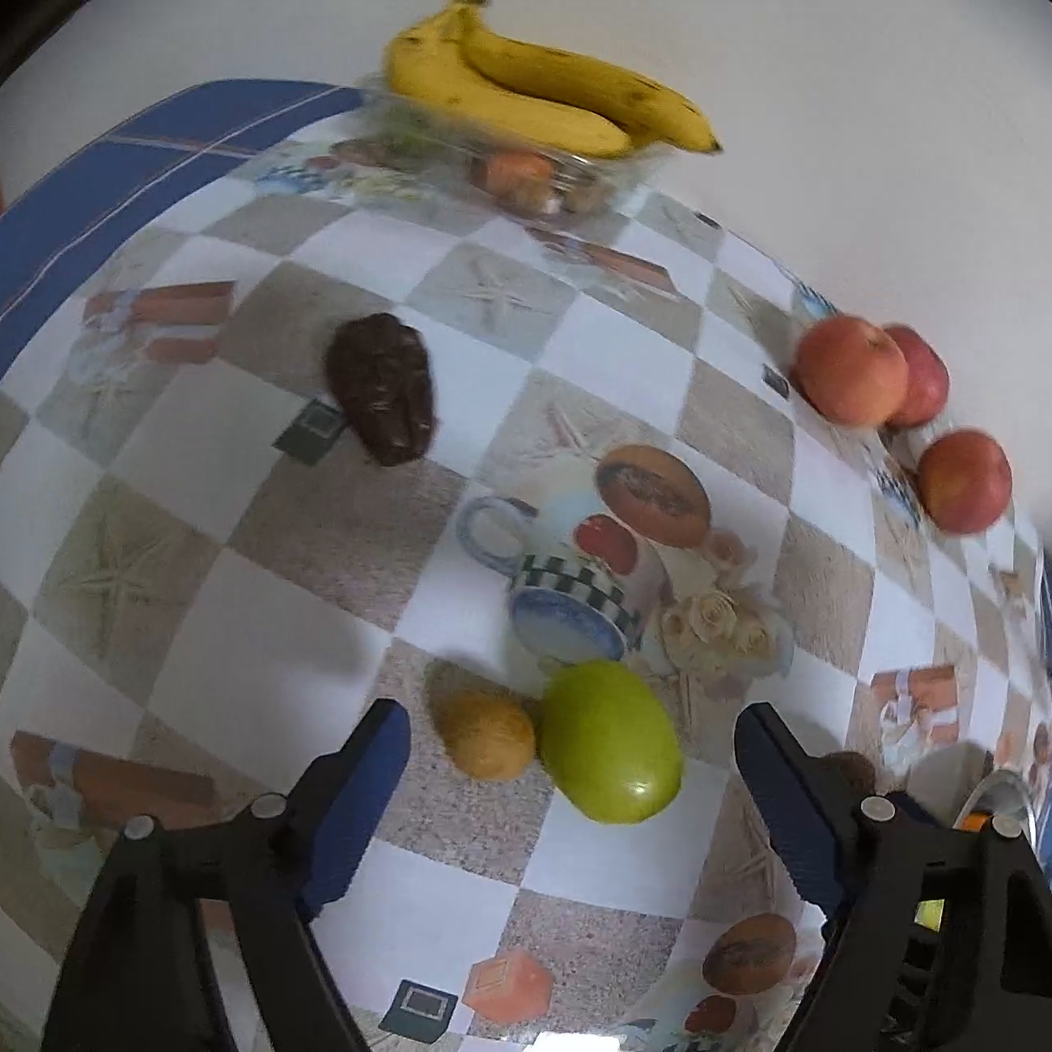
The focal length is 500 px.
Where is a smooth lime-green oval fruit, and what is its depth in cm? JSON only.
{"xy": [610, 750], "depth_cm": 12.8}
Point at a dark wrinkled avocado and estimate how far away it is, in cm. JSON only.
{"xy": [377, 359], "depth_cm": 14.4}
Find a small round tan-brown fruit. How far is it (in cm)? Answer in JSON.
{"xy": [489, 740], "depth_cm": 13.2}
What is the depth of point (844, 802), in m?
0.072
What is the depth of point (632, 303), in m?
0.237
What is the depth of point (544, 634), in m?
0.168
